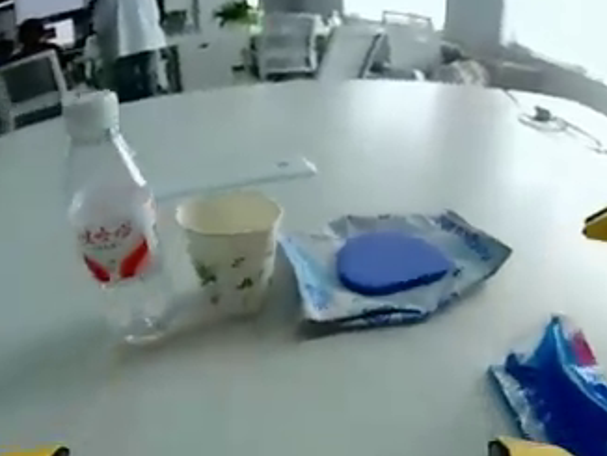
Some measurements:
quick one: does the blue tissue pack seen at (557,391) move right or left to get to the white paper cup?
Left.

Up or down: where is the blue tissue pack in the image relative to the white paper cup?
Down.

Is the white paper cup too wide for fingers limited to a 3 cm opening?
Yes.

